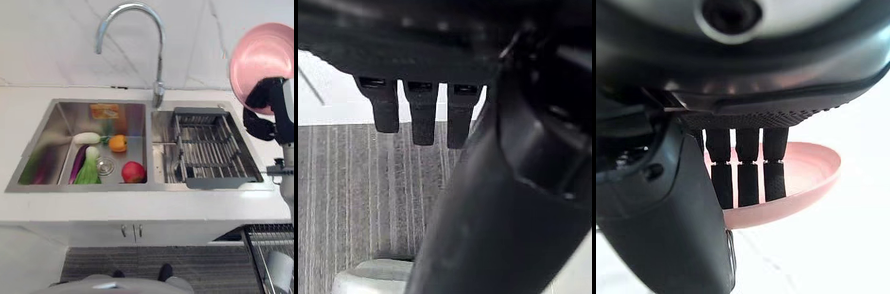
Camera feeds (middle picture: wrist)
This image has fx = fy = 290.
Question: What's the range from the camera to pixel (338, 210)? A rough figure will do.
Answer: 63 centimetres.

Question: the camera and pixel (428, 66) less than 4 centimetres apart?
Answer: No

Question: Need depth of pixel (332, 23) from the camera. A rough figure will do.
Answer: Roughly 5 centimetres.

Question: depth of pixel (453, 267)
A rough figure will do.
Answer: Depth: 7 centimetres.

